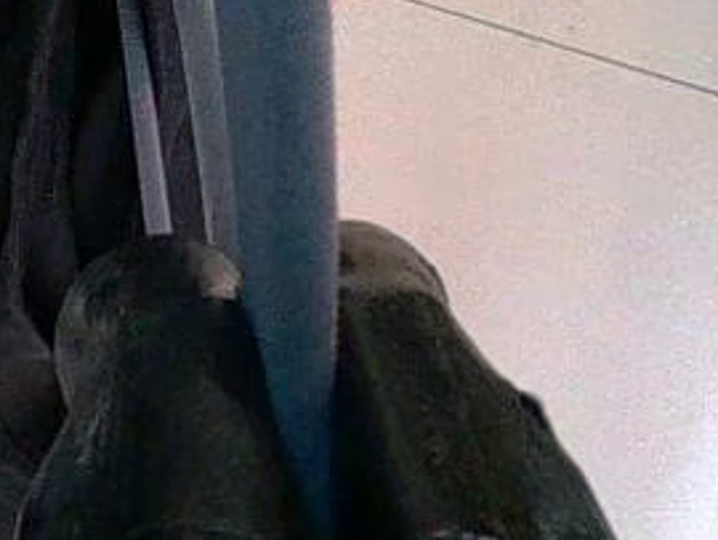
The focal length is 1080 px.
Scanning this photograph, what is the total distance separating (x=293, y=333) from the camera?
0.068 metres

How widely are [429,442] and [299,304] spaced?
0.039 feet

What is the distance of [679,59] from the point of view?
45.93 inches

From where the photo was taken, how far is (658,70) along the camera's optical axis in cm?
115.4

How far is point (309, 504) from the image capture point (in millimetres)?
67

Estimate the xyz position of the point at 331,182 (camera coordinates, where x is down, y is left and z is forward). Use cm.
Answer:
(-0.5, 0.2, 6.7)

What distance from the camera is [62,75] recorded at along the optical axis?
159 mm

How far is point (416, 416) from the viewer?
6.5cm

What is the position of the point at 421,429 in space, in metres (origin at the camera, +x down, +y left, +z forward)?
(0.009, -0.004, 0.064)

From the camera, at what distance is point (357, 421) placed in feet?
0.218

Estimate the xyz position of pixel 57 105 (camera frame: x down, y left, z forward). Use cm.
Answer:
(-2.5, 4.6, 16.1)

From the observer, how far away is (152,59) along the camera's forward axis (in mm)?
152

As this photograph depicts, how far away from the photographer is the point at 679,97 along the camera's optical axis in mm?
1144
